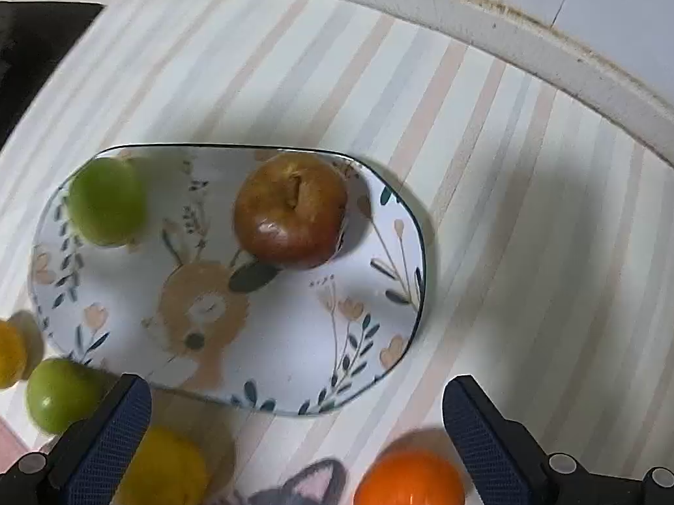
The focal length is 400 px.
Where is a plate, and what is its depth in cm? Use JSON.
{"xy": [383, 296], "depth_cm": 23.3}
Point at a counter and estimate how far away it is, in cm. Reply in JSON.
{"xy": [559, 192], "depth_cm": 24.0}
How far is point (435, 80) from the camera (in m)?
0.270
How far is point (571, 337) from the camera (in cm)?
22.1
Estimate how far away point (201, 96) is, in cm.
29.8
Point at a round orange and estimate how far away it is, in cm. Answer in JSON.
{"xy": [409, 498], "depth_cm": 17.9}
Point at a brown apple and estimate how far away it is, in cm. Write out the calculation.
Position in the image: (292, 212)
Opposite edges: (280, 265), (299, 154)
Apparent size = sqrt((299 - 280)^2 + (265 - 154)^2) = 113 px
Actual size ≈ 5.9 cm
Depth = focal length * actual size / apparent size = 400 * 5.9 / 113 = 20.9 cm
